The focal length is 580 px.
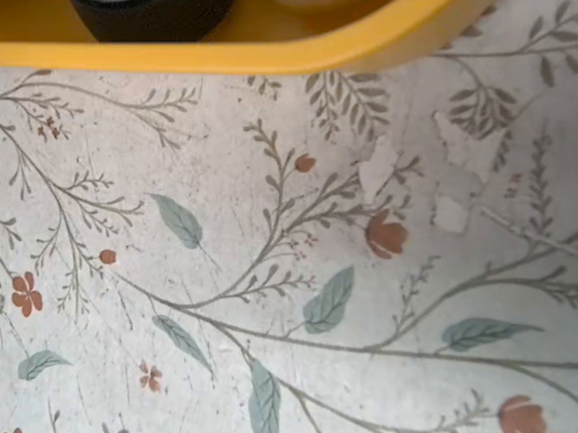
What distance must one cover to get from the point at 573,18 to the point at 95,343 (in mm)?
191

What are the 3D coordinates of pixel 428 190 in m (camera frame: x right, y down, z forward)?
(0.039, -0.007, 0.175)

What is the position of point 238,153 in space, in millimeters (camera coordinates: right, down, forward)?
(-18, -20, 200)

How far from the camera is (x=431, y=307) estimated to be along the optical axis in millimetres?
175

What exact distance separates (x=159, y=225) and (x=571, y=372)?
13.7cm

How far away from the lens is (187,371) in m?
0.21

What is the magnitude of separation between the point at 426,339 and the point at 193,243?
8.5 centimetres

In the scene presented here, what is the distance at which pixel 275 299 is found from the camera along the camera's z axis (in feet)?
0.64

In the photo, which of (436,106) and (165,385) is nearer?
(436,106)

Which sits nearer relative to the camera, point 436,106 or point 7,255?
point 436,106

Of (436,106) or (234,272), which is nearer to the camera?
(436,106)

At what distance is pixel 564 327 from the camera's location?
16.2 centimetres

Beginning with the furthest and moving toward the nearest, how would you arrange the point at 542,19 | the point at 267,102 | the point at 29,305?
the point at 29,305
the point at 267,102
the point at 542,19

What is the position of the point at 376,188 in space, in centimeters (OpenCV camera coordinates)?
(2.5, -0.8, 18.1)

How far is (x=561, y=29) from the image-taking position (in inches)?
6.31

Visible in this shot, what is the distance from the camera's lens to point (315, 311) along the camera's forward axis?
190 millimetres

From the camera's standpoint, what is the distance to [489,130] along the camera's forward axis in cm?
16.8

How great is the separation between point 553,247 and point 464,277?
2.4cm

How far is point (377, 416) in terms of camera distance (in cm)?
18.2

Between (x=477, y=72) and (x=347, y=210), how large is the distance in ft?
0.17

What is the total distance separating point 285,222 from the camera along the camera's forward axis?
0.19m

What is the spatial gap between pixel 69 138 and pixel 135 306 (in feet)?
0.23

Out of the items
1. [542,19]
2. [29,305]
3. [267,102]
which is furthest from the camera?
[29,305]
